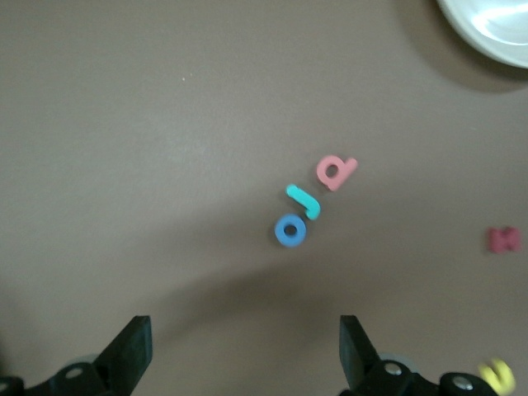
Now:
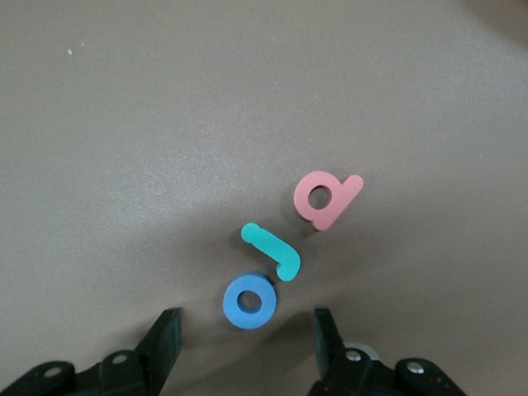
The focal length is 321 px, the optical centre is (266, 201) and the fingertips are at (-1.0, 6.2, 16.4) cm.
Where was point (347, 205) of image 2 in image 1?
[348, 176]
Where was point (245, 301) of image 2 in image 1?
[287, 231]
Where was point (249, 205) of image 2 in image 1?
[289, 173]
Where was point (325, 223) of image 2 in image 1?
[335, 187]
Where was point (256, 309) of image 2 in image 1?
[295, 235]
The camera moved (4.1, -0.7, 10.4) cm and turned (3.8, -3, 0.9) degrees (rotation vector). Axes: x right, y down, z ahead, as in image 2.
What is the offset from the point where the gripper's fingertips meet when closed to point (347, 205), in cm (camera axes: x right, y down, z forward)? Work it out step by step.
In image 1: (348, 176)
Lens distortion: small
Corrected for the turn = (348, 176) rotated by (-3.8, 3, -0.9) degrees = (366, 196)
Shift in x = 366 - 347 = 19 px
Pixels from centre = 366 - 266 = 100 px
Depth = (focal length × move right - pixels from centre × move ahead) / shift = (321 × 4.1 - 100 × 10.4) / 19 = (1316.1 - 1040) / 19 = 276.1 / 19 = 14.5 cm
Right of the camera = (x - centre x) × depth / focal length = (347 - 266) × 14.5 / 321 = 3.7 cm
Down from the camera = (y - centre y) × depth / focal length = (205 - 201) × 14.5 / 321 = 0.2 cm
From the fingertips = (right, down, depth) - fingertips = (3.7, 0.2, 14.5) - (-1.0, 6.2, 16.4) = (4.7, -6.0, -1.9) cm
Between the fingers? no
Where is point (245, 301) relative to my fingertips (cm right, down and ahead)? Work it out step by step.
In image 1: (287, 231)
Lens distortion: small
Corrected for the turn = (287, 231) rotated by (-3.8, 3, -0.9) degrees = (305, 252)
Shift in x = 305 - 245 = 60 px
Pixels from centre = 305 - 266 = 39 px
Depth = (focal length × move right - pixels from centre × move ahead) / shift = (321 × 4.1 - 39 × 10.4) / 60 = (1316.1 - 405.6) / 60 = 910.5 / 60 = 15.2 cm
Right of the camera = (x - centre x) × depth / focal length = (245 - 266) × 15.2 / 321 = -1.0 cm
Down from the camera = (y - centre y) × depth / focal length = (301 - 201) × 15.2 / 321 = 4.7 cm
From the fingertips = (right, down, depth) - fingertips = (-1.0, 4.7, 15.2) - (-1.0, 6.2, 16.4) = (0.0, -1.5, -1.2) cm
Between the fingers? maybe
